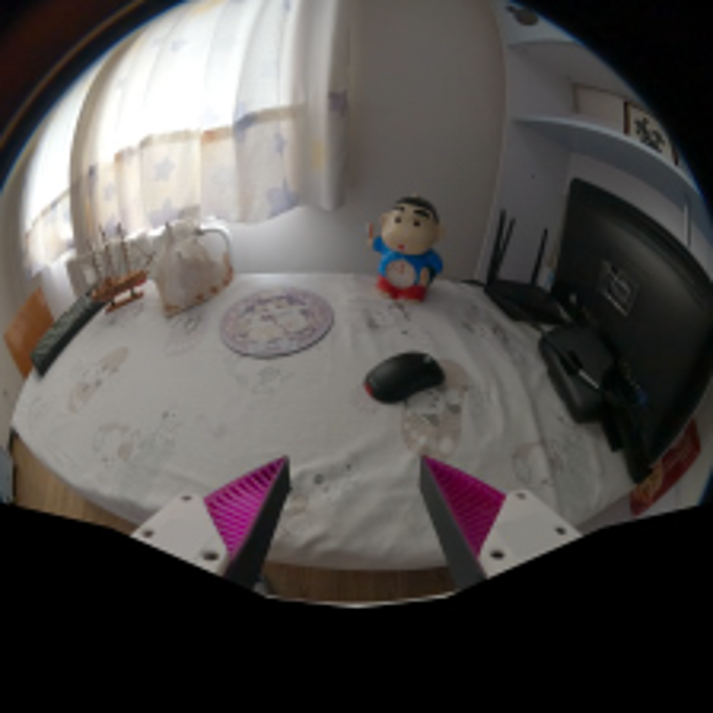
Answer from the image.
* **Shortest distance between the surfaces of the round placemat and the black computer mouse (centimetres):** 13
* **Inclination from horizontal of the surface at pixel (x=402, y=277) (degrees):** 87
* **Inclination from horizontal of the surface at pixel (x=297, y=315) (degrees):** 1
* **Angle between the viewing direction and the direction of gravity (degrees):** 46
